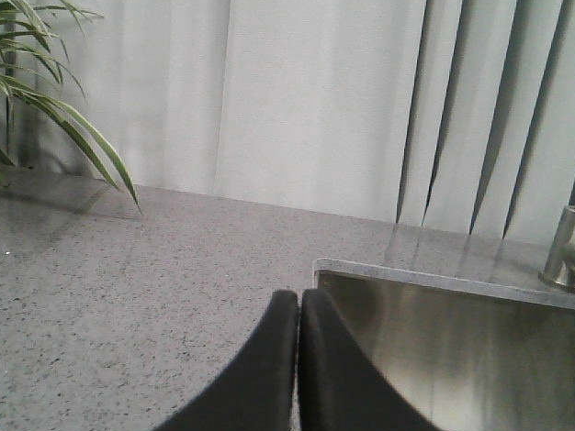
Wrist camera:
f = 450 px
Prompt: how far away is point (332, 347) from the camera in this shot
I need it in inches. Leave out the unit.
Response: 4

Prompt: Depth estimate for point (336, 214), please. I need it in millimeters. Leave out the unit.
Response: 686

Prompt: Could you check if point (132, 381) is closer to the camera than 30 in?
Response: yes

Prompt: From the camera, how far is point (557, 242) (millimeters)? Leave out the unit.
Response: 537

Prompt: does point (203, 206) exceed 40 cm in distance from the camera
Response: yes

